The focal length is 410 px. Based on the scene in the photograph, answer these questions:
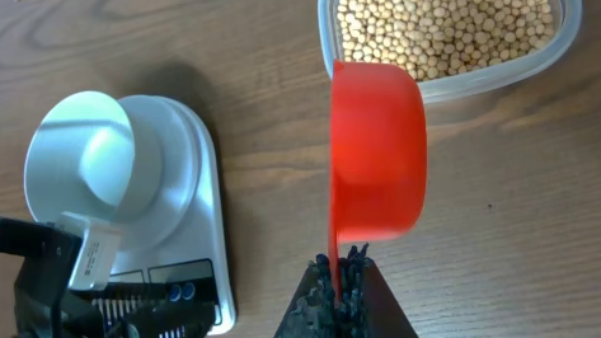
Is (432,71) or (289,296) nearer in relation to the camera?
(432,71)

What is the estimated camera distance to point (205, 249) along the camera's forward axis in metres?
0.36

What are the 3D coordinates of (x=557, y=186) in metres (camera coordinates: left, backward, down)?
(-0.179, -0.275, 0.012)

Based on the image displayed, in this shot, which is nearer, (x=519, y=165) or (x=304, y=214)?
(x=519, y=165)

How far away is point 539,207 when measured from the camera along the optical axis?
278mm

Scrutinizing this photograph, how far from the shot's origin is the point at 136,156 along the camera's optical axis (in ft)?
1.06

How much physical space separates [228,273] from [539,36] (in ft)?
0.96

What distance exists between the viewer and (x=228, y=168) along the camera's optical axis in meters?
0.38

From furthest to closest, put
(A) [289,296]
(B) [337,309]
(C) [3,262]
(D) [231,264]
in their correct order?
1. (C) [3,262]
2. (D) [231,264]
3. (A) [289,296]
4. (B) [337,309]

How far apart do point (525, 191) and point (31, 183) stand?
1.294 feet

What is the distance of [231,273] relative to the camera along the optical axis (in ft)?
1.21

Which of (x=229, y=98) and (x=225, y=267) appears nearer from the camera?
(x=225, y=267)

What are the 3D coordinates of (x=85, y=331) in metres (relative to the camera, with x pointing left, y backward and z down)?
(0.132, -0.268, 0.100)

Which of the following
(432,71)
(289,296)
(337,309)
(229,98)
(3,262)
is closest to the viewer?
(337,309)

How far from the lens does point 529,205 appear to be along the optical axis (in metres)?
0.28

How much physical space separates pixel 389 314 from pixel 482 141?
26.1 cm

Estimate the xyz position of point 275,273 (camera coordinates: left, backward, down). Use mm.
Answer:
(20, -352, 87)

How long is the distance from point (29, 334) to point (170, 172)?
146mm

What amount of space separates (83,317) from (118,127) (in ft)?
0.53

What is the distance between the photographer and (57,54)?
0.50 m

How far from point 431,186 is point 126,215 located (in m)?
0.24

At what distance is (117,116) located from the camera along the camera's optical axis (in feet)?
1.13

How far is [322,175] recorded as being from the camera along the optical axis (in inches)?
13.63
